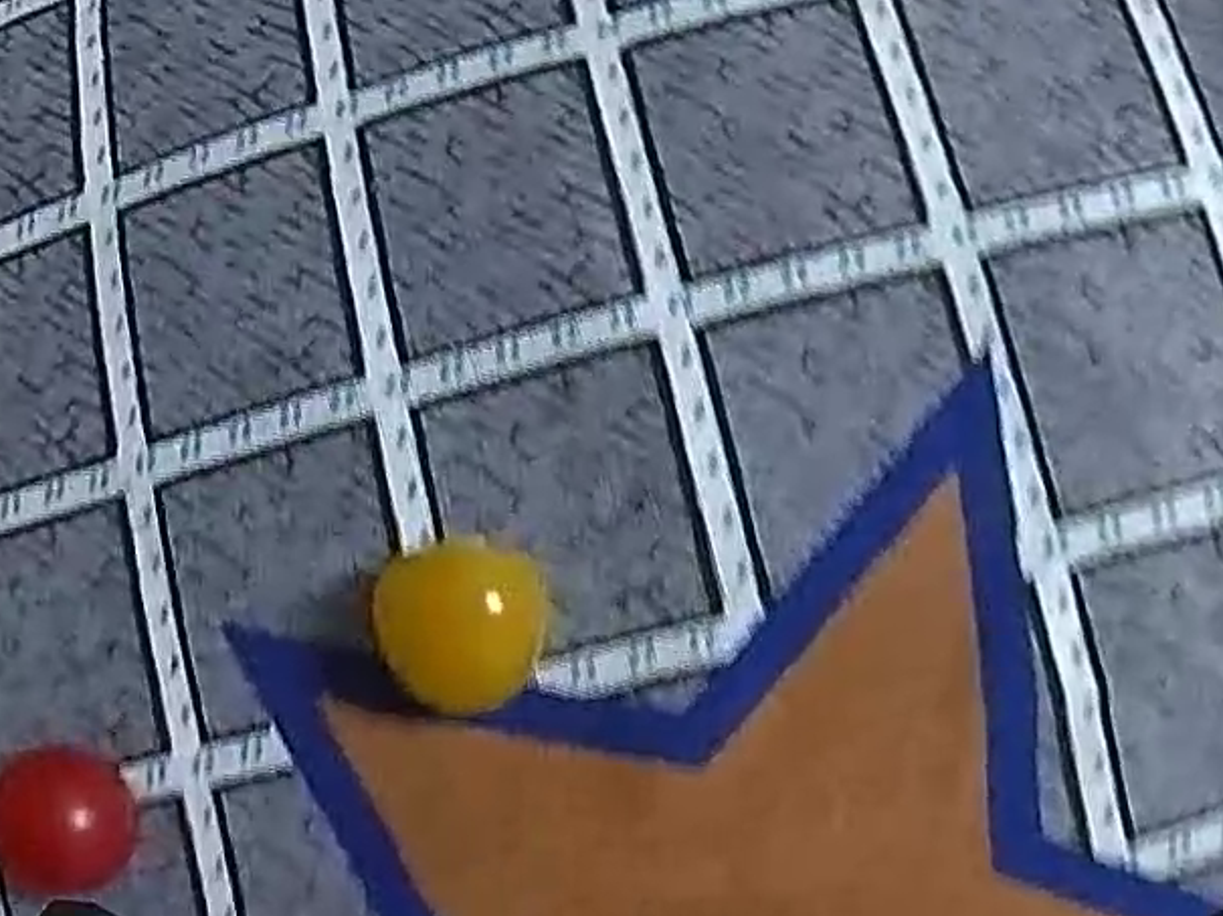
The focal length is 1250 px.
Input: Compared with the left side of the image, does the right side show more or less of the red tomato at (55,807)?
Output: less
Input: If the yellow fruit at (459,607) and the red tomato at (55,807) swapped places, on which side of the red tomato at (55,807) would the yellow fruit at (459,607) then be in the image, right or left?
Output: left
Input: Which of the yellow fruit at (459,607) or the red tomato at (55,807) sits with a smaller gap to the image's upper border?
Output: the yellow fruit
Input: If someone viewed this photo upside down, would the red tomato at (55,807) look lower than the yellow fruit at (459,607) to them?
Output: no
